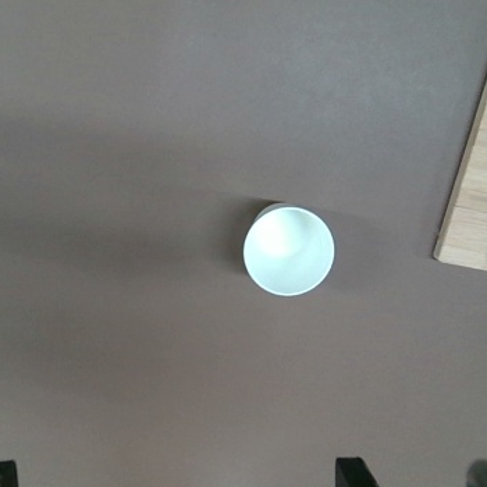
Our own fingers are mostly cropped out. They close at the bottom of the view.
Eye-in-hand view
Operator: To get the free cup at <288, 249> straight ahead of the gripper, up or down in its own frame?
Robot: up
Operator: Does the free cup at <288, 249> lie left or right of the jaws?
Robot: right
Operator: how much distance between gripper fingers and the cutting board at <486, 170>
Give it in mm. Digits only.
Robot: 447
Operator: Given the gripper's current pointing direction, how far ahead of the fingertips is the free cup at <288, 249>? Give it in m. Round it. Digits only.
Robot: 0.36
